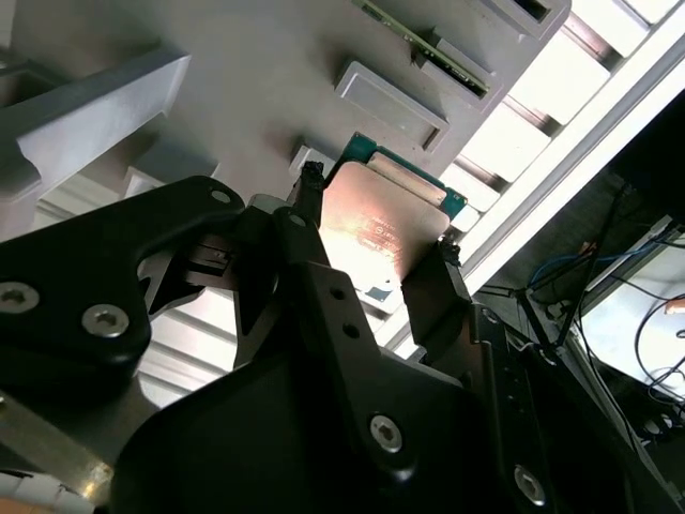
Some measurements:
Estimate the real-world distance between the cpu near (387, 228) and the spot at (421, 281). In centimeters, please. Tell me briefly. Looks like 2.2 centimeters.
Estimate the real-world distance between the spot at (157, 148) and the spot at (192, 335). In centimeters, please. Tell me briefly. Looks like 15.4 centimeters.
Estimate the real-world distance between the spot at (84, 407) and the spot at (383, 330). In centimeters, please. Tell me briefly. Looks like 26.2 centimeters.
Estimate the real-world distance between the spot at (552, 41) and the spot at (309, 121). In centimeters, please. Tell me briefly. Looks like 12.4 centimeters.
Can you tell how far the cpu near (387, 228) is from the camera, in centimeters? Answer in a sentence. I'd say 14.4 centimeters.
